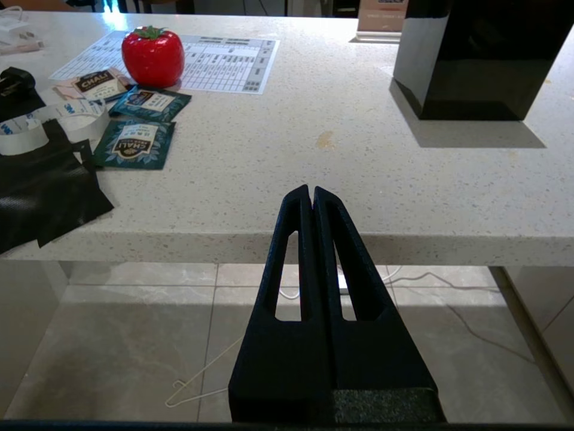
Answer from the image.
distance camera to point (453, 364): 48.4 inches.
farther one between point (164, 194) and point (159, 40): Point (159, 40).
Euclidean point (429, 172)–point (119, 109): 13.6 inches.
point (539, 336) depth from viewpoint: 49.2 inches.
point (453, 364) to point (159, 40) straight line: 48.2 inches.
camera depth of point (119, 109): 17.3 inches.
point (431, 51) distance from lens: 17.2 inches.
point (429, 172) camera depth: 15.5 inches.
